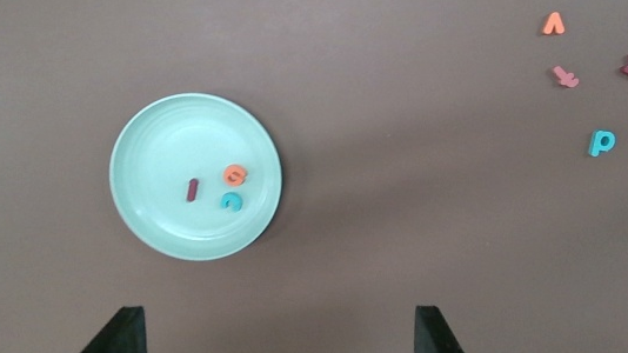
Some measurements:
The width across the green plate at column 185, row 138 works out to twenty centimetres.
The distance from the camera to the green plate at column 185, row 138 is fifty-three centimetres.
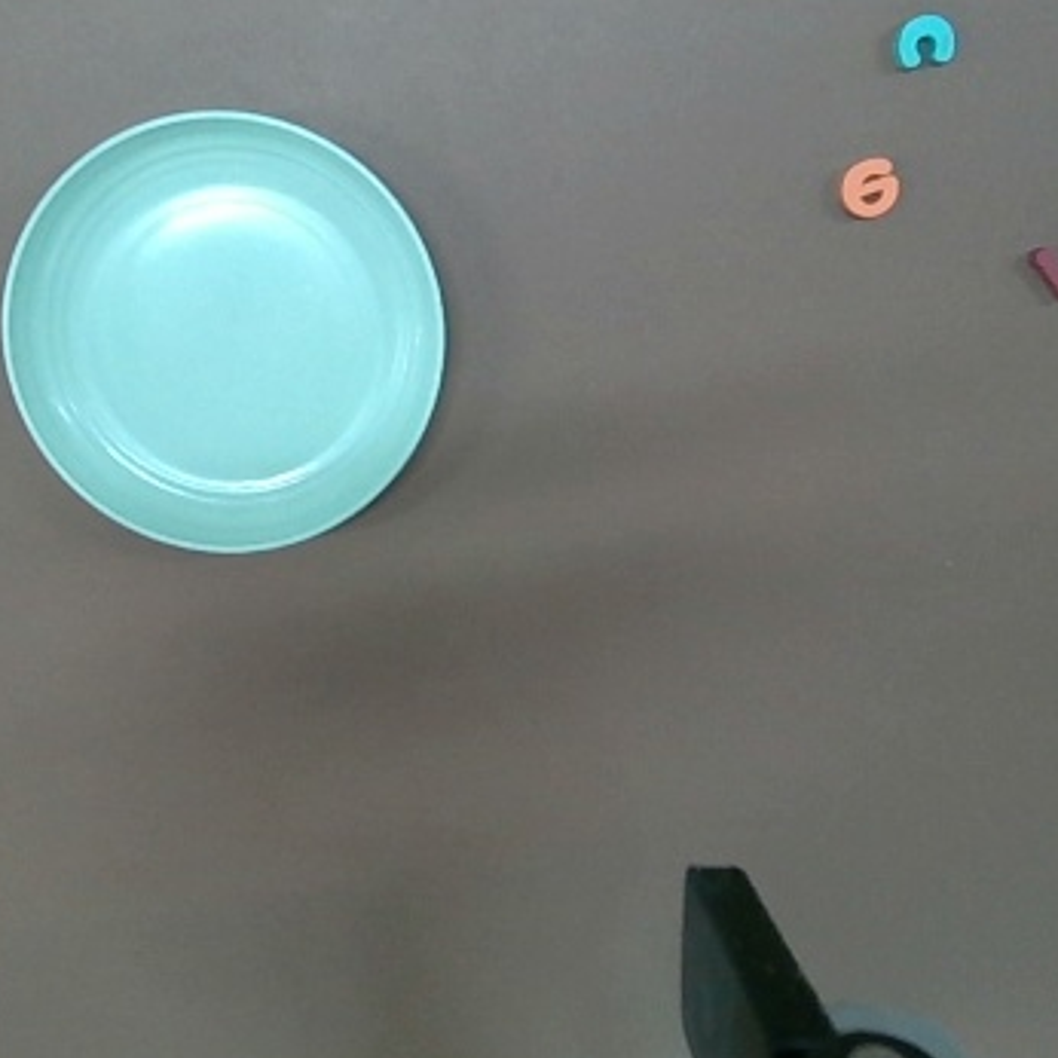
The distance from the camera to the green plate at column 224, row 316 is fifty-four centimetres.
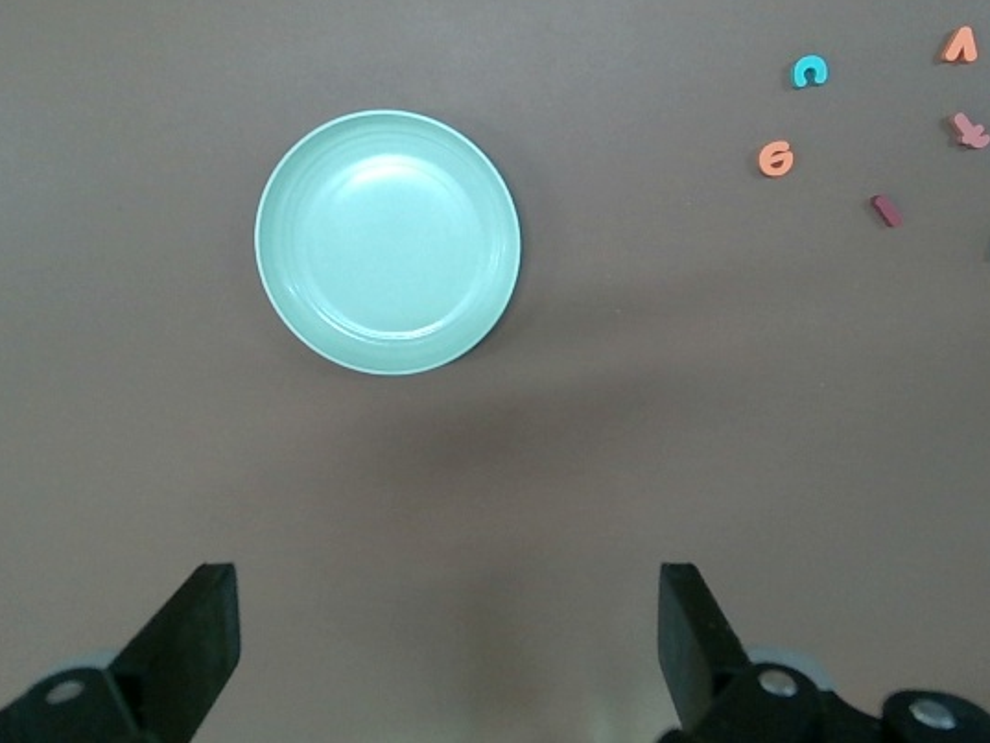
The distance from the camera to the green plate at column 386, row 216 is fifty-four centimetres.
